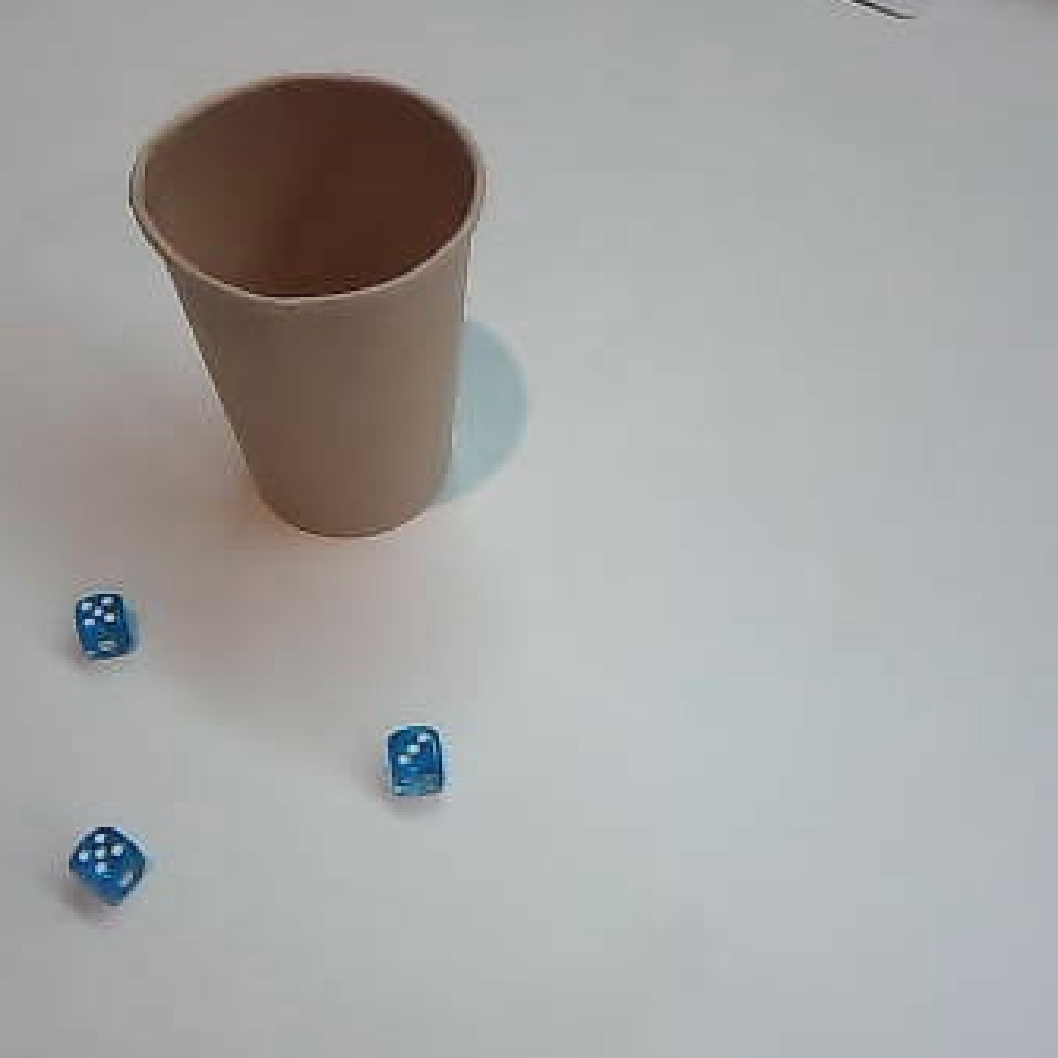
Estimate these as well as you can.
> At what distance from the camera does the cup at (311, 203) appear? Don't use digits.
thirty-five centimetres
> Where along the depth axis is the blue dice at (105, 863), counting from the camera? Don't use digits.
thirty-one centimetres
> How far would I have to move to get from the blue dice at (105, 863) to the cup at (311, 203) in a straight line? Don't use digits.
sixteen centimetres
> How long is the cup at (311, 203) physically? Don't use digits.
eleven centimetres
